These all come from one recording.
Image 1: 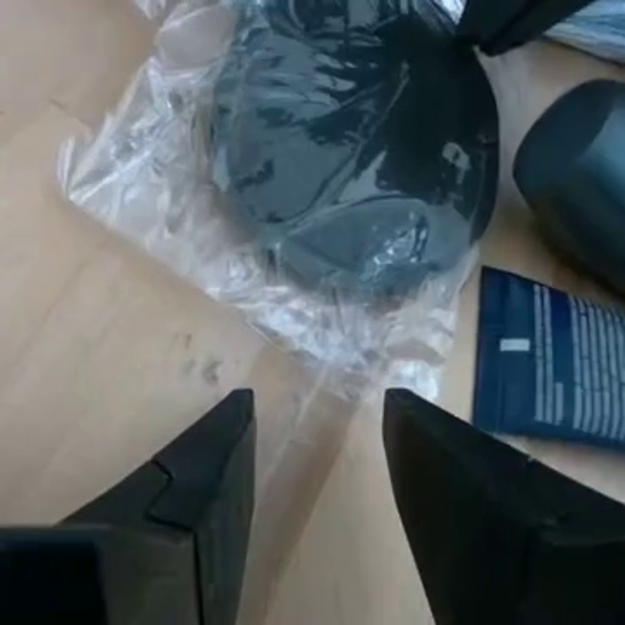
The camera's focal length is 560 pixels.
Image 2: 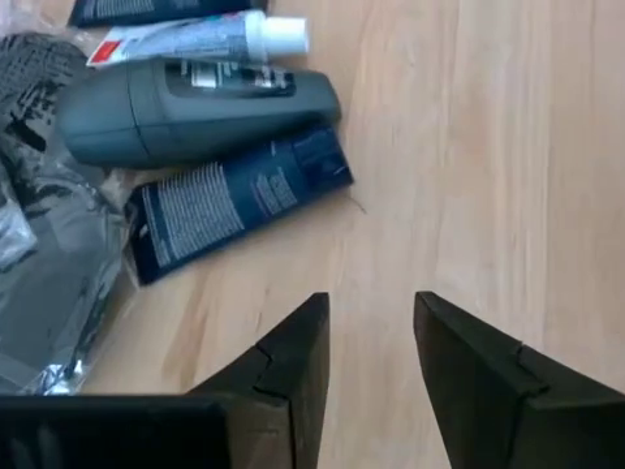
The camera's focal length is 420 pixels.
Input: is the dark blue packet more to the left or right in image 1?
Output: right
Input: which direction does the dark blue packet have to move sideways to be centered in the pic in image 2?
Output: right
